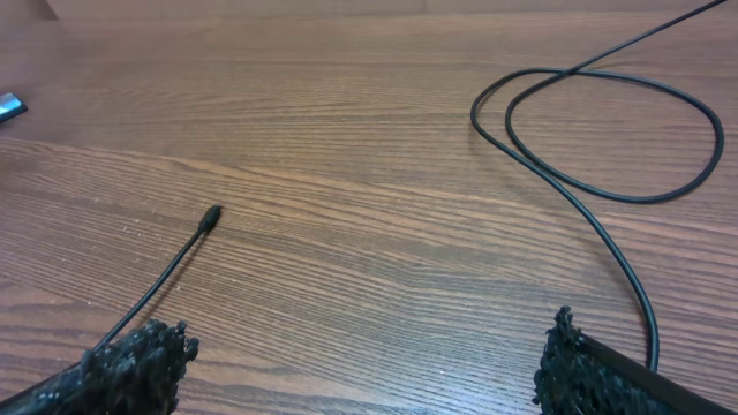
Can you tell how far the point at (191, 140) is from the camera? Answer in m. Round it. 0.41
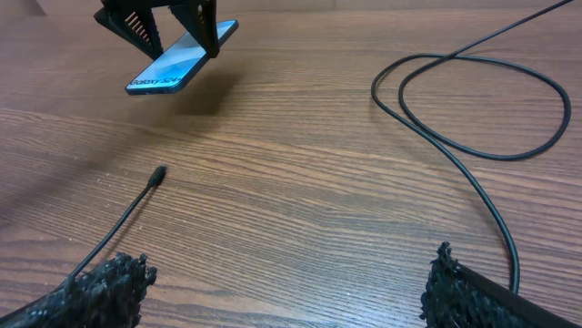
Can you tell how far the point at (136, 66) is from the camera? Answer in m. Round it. 0.52
